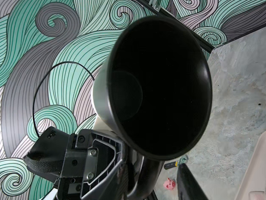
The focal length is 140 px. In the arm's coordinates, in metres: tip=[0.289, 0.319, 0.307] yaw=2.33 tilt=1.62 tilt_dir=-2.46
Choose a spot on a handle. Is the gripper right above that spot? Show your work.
Handle: at (145, 180)
Spot straight below the gripper: (150, 171)
Error right in the image ≈ -0.011 m
Error up in the image ≈ 0.002 m
Image right, in the arm's axes = (cos(yaw), sin(yaw)) = (cos(2.33), sin(2.33)) = (-0.688, 0.725)
Image up, in the arm's axes = (-sin(yaw), cos(yaw)) = (-0.725, -0.688)
Move = error right × image right + error up × image up = -0.011 × (-0.688, 0.725) + 0.002 × (-0.725, -0.688) = (0.006, -0.009) m
Target = tip + move = (0.289, 0.319) + (0.006, -0.009) = (0.295, 0.310) m
Distance to move = √(0.006² + (-0.009)²) = 0.011 m
Lined up (within 0.02 m)? 0.011 < 0.02, so yes
